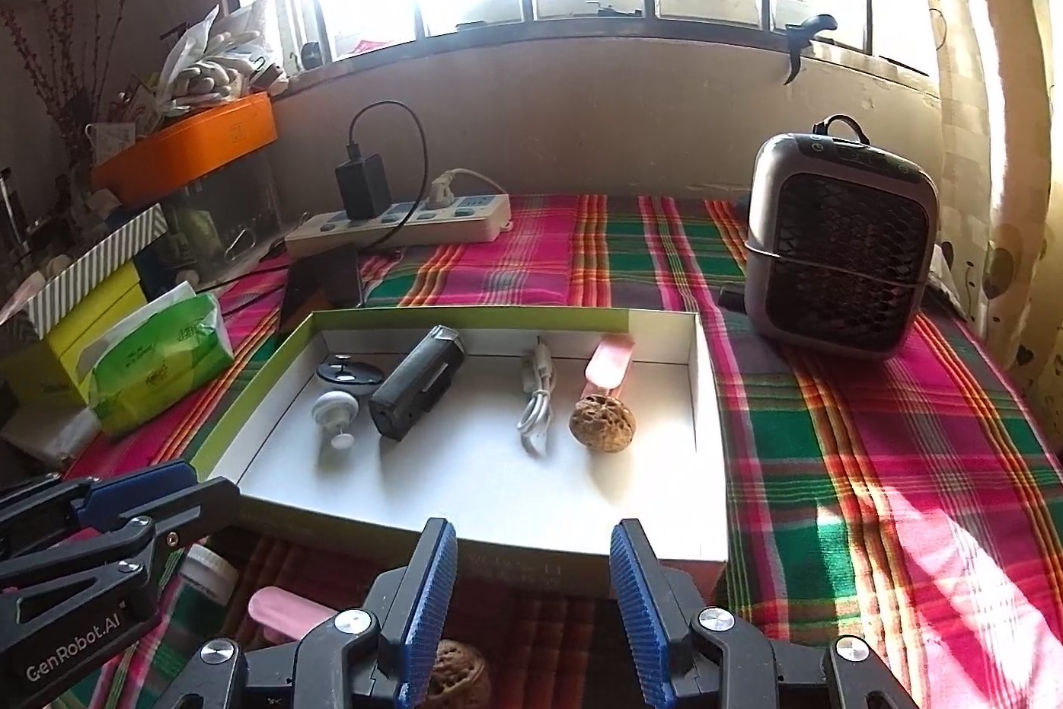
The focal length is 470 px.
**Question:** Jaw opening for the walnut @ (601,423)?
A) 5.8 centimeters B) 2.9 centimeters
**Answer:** B

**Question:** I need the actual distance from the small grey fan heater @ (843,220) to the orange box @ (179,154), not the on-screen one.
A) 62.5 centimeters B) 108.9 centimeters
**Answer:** A

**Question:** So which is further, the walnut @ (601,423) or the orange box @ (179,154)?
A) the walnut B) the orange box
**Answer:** B

